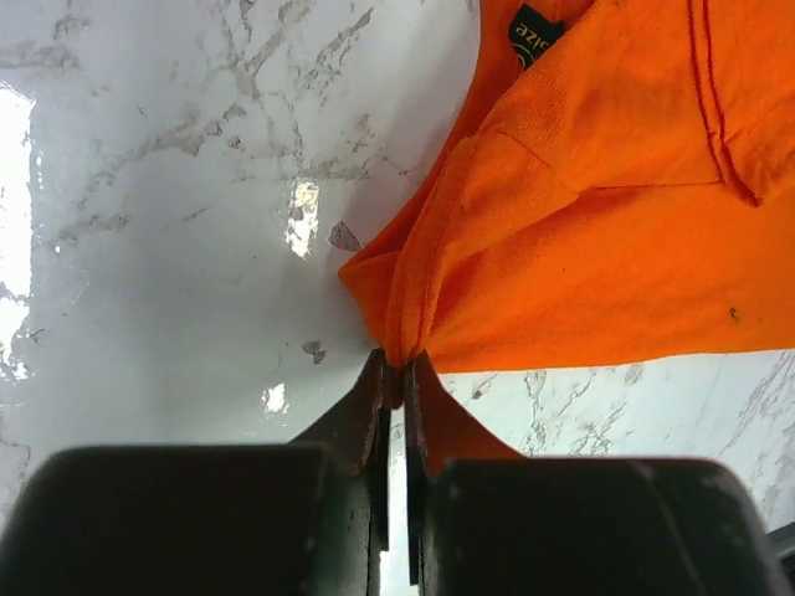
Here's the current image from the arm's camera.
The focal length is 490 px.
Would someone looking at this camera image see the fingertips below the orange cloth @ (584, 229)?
Yes.
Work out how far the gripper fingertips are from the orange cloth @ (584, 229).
I estimate 0.080 m.
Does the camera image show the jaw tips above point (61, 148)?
No.
